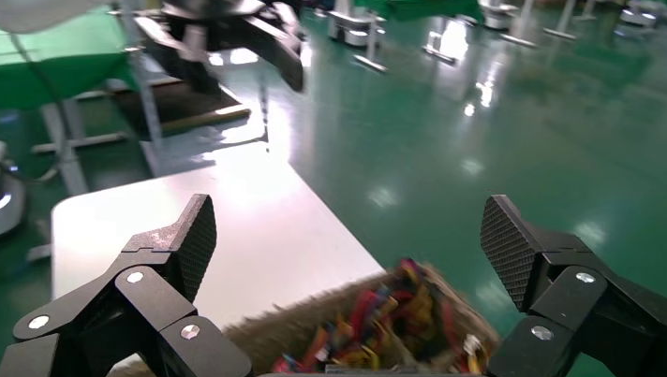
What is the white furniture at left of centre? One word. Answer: Table
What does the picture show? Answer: A robot gripper's open jaws are over a white table and a container of colourful items, in a room with a shiny green floor.
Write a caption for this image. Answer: Open black gripper jaws near a white tabletop and a box of colourful items.
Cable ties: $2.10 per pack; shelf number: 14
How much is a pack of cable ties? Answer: A pack of cable ties costs $2.10.
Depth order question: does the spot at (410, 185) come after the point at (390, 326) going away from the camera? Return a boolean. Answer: True
